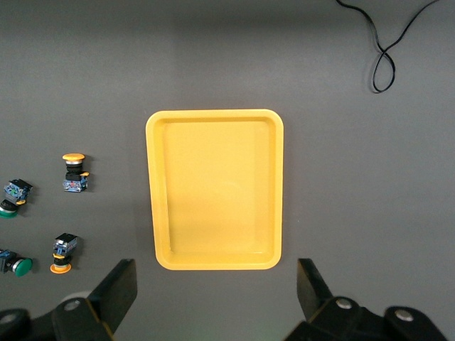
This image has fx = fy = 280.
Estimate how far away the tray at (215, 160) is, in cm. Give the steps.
Physical size ~ 33.4 cm
Opposite edges: (214, 110), (214, 269)
Apparent size = 269 - 110 = 159 px
Distance from the camera = focal length * physical size / apparent size = 280 * 33.4 / 159 = 58.8 cm
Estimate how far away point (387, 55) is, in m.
0.521
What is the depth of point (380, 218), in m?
0.585
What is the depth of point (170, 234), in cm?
60.2
